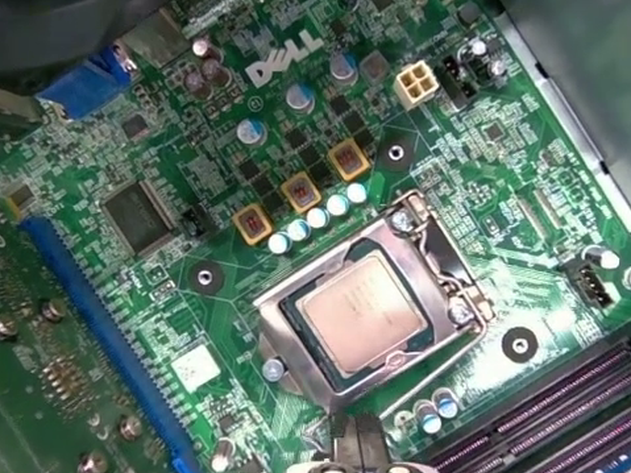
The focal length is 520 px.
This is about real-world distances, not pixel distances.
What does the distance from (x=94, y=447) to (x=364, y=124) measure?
0.122m

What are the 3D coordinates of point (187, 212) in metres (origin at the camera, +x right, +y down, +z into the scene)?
(-0.040, -0.008, 0.165)

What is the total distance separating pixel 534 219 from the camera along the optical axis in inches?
6.63

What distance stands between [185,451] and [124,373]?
32 mm

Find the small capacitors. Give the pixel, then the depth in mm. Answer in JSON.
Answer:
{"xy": [318, 216], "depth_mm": 164}

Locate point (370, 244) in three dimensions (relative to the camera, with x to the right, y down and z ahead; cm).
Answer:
(1.8, 0.2, 16.6)

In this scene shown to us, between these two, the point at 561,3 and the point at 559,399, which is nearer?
the point at 561,3

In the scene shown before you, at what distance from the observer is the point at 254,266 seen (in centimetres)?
17.4

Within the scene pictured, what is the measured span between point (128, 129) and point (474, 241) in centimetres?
12.0

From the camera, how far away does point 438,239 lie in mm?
169

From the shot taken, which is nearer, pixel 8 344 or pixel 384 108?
pixel 8 344

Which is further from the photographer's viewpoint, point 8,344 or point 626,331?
point 626,331

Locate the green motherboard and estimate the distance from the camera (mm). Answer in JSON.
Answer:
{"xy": [166, 123], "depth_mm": 174}

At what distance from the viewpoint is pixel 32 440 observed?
119 millimetres

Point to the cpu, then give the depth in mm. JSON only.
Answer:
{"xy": [361, 316], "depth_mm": 167}

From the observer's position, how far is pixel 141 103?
0.571 feet

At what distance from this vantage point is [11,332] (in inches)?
5.06

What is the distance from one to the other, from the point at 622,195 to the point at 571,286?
0.125 ft

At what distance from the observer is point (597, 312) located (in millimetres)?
169

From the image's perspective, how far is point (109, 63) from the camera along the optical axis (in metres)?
0.169
